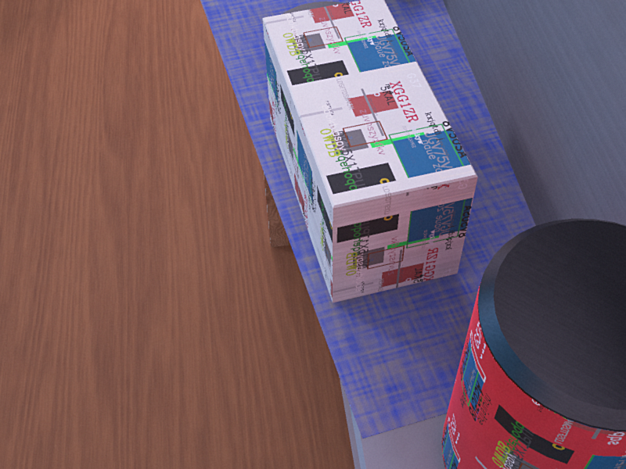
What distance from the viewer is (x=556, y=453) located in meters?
0.242

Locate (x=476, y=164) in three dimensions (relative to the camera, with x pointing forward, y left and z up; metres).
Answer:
(0.426, -0.085, 0.036)

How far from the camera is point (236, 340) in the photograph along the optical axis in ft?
3.946

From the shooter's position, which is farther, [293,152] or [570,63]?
[293,152]

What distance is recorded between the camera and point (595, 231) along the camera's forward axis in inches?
10.18

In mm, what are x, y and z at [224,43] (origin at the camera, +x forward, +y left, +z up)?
(489, 53, 114)

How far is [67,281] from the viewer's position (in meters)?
1.273

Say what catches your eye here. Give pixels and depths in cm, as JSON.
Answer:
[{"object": "box", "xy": [366, 148], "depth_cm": 33.9}]

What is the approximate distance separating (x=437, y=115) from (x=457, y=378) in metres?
0.119

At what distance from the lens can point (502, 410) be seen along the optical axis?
0.808ft

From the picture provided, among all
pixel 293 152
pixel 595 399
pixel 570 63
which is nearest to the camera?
pixel 595 399

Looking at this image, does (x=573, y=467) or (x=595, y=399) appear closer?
(x=595, y=399)

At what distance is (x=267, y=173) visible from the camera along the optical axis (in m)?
0.425

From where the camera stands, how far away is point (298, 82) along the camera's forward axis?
365 millimetres

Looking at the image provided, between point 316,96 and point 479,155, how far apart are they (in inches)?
4.44

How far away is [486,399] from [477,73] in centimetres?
25.4

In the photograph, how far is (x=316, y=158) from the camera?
13.24 inches

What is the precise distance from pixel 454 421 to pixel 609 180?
0.360 ft
